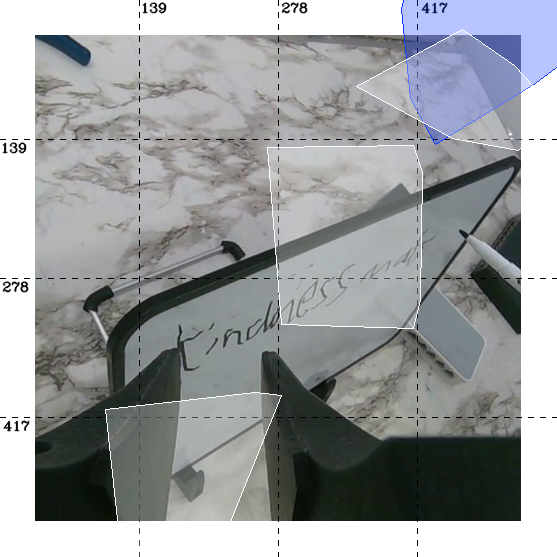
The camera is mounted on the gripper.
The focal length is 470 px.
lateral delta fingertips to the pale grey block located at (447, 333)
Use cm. right 23.0
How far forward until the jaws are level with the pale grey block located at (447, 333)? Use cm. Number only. 21.4
